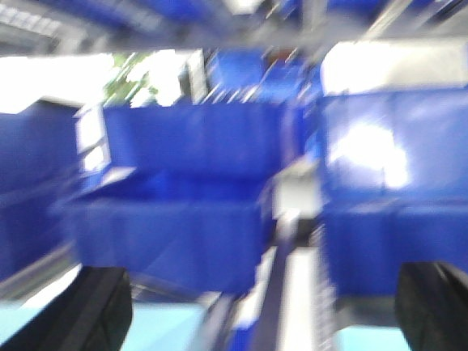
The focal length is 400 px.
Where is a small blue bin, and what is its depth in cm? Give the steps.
Pixel: (189, 232)
Endpoints: (66, 222), (267, 238)
Apparent size = √((267 - 66)² + (238 - 222)²) = 202 px
Actual size ≈ 36.0 cm
Depth = focal length × actual size / apparent size = 400 × 36.0 / 202 = 71.3 cm
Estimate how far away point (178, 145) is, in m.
0.92
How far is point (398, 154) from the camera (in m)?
0.61
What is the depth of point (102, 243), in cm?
72.7
